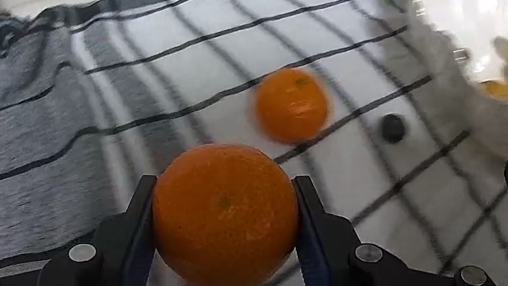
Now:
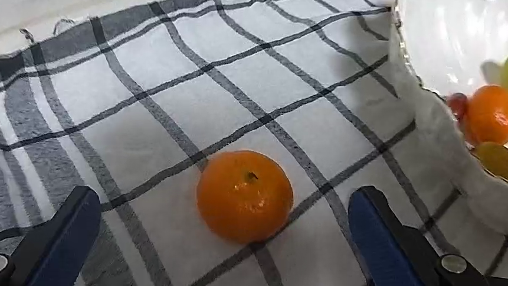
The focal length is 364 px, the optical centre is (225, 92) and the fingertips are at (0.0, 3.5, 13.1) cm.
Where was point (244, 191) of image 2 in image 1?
[295, 93]
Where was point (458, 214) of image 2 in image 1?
[468, 148]
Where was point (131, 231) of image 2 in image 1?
[197, 134]
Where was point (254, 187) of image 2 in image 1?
[302, 91]
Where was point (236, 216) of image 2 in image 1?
[289, 114]
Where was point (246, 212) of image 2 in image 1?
[297, 111]
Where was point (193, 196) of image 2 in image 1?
[249, 110]
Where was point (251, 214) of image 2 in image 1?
[300, 113]
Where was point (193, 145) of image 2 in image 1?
[247, 75]
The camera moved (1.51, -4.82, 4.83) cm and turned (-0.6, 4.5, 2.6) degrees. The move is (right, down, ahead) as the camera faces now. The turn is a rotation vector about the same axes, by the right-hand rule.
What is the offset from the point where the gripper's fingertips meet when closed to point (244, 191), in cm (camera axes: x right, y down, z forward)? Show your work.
In image 1: (295, 93)
Lens distortion: small
With the camera's turn undone = (295, 93) rotated by (0.6, -4.5, -2.6) degrees = (266, 87)
Shift in y = 87 - 191 = -104 px
Pixels from centre = 87 - 92 = -5 px
Depth = (focal length * move down - pixels from centre * move ahead) / shift = (364 * (-4.82) - (-5) * 4.83) / (-104) = (-1754.48 - (-24.15)) / (-104) = -1730.33 / (-104) = 16.6 cm
Right of the camera = (x - centre x) * depth / focal length = (244 - 225) * 16.6 / 364 = 0.9 cm
Down from the camera = (y - centre y) * depth / focal length = (191 - 92) * 16.6 / 364 = 4.5 cm
Offset = (right, down, depth) - fingertips = (0.9, 4.5, 16.6) - (0.0, 3.5, 13.1) = (0.9, 1.0, 3.5) cm
Is that point where the fingertips would close? no
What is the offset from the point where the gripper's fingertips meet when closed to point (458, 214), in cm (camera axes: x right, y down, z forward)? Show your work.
In image 1: (468, 148)
Lens distortion: too large to triangulate
Estimated depth: about 19.1 cm
Right of the camera: about 15.1 cm
Down from the camera: about 7.9 cm
Offset = (right, down, depth) - fingertips = (15.1, 7.9, 19.1) - (0.0, 3.5, 13.1) = (15.1, 4.4, 6.0) cm
Is that point where the fingertips would close? no
